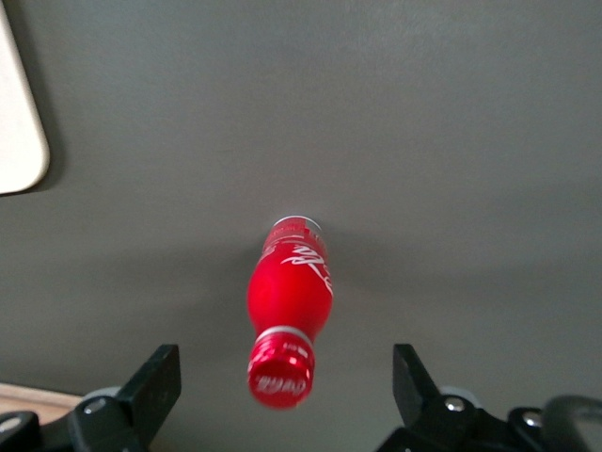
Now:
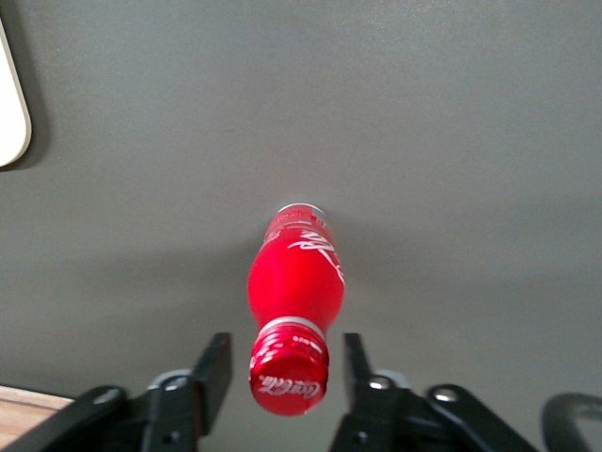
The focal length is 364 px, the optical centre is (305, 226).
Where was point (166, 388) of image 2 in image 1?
on the gripper
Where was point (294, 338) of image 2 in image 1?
[284, 345]
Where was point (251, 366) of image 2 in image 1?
[249, 369]
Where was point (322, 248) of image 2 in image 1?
[311, 262]
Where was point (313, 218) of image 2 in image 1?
[306, 231]
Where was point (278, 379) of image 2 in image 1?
[271, 380]
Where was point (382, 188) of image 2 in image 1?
[371, 200]
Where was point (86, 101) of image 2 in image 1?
[96, 128]
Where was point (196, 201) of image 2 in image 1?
[199, 216]
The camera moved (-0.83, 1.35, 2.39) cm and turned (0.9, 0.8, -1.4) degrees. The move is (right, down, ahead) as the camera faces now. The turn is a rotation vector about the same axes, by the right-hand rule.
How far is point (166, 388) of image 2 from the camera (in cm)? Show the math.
Same point in image 1: it moves with the camera, so can't triangulate
Depth ≈ 10.6 cm
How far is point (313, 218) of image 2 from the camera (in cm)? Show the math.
Same point in image 1: (306, 231)
Lens distortion: small
With the camera's turn undone = (306, 231) rotated by (-0.9, -0.8, 1.4) degrees = (301, 237)
Disparity in y = 237 - 218 = 19 px
Pixels from centre = 237 - 226 = 11 px
Depth = (focal length × move down - pixels from centre × move ahead) / disparity = (364 × 1.35 - 11 × 2.39) / 19 = (491.4 - 26.29) / 19 = 465.11 / 19 = 24.5 cm
